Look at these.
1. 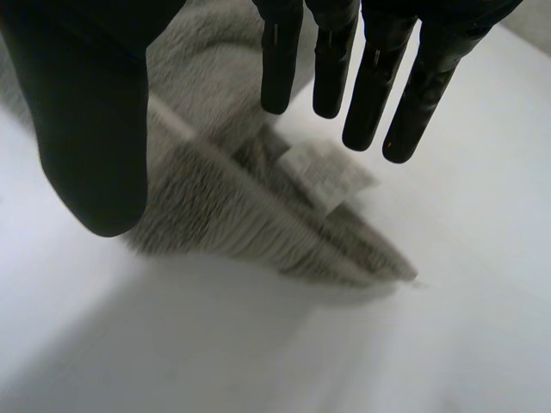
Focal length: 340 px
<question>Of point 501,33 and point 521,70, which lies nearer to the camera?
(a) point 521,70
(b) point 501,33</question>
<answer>a</answer>
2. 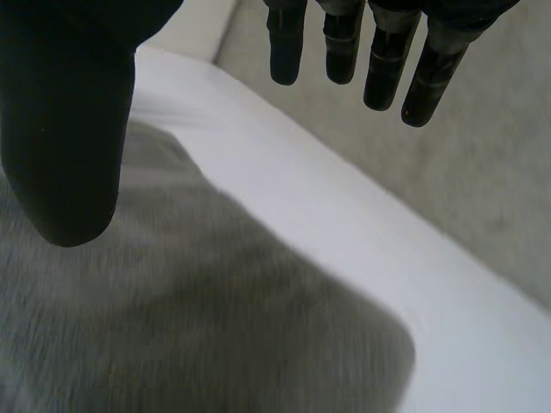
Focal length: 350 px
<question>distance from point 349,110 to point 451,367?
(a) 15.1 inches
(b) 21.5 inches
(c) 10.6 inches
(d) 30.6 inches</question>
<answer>b</answer>
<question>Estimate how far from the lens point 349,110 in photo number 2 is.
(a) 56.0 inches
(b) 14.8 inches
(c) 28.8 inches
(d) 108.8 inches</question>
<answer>c</answer>
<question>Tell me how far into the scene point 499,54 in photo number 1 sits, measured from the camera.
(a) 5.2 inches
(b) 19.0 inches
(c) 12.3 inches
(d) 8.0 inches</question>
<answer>b</answer>
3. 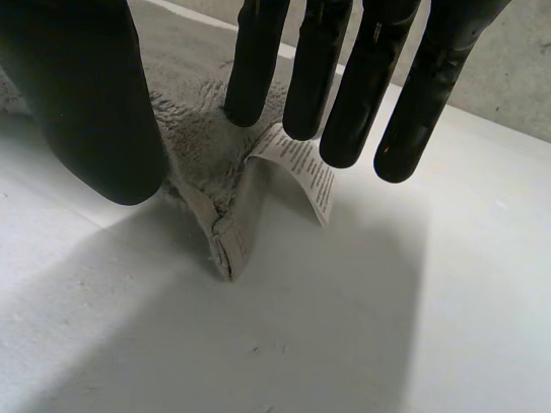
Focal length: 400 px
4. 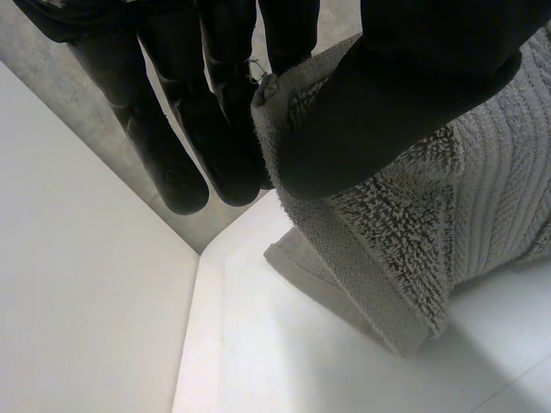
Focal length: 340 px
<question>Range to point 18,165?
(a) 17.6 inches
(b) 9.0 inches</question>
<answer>a</answer>
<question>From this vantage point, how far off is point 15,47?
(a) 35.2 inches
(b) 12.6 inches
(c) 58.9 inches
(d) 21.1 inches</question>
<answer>d</answer>
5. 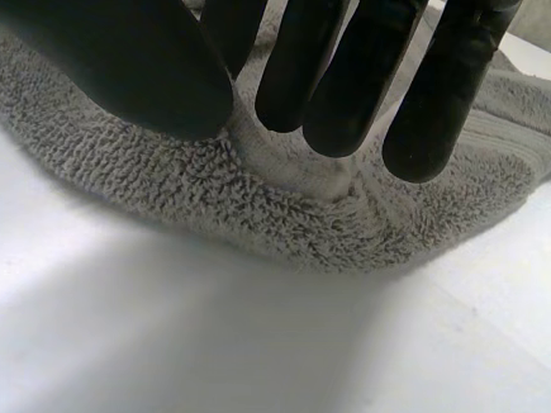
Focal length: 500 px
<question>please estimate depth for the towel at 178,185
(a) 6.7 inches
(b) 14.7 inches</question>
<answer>a</answer>
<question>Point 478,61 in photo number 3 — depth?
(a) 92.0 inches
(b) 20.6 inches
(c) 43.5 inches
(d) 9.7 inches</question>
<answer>b</answer>
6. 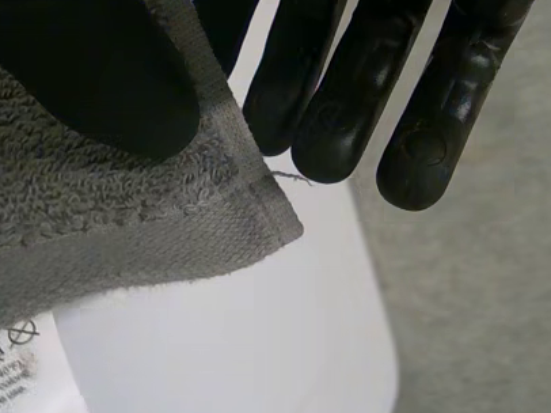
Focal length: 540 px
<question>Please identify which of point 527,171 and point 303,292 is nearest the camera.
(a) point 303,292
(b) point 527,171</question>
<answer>a</answer>
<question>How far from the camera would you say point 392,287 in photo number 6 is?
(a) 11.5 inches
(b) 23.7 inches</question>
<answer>b</answer>
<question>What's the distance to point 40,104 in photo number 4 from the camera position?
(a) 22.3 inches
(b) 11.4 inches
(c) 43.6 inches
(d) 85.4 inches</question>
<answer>a</answer>
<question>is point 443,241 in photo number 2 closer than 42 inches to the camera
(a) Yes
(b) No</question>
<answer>a</answer>
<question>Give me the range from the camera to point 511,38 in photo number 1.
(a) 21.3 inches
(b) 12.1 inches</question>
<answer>a</answer>
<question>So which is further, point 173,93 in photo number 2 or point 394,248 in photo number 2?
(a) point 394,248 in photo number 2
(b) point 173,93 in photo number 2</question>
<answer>b</answer>
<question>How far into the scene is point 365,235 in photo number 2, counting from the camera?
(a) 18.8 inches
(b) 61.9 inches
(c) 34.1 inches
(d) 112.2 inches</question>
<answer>a</answer>
